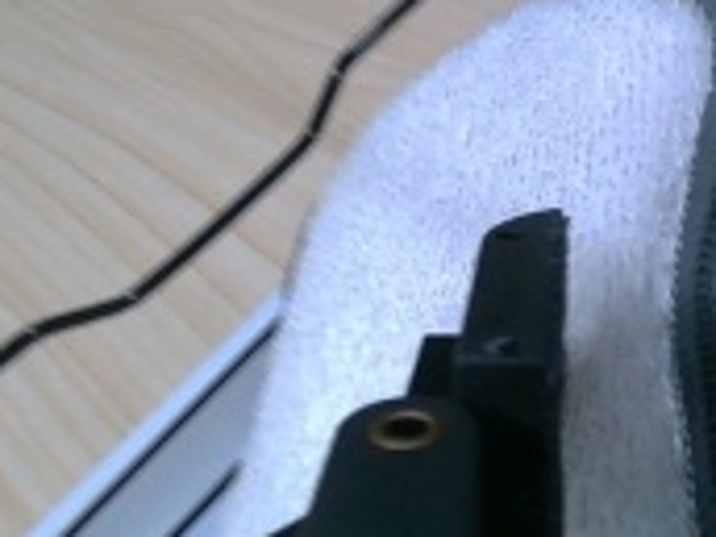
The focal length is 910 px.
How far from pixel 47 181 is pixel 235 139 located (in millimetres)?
59

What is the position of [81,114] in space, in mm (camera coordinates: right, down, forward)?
(-84, -49, 307)

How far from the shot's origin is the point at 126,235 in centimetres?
26.4

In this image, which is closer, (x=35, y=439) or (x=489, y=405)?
(x=489, y=405)

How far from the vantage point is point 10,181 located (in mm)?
298

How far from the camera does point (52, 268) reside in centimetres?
26.7

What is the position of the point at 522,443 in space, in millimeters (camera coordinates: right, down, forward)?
(13, 14, 70)

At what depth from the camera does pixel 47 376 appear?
24.3cm

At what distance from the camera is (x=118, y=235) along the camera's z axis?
265 mm

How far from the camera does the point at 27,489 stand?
0.736 ft

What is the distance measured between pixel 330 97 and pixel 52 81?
11.5cm

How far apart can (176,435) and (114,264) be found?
7.6cm

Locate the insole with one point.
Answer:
(547, 139)

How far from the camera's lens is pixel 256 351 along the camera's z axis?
203mm

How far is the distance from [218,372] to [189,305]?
1.45 inches

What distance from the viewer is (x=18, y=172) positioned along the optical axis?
0.299 metres
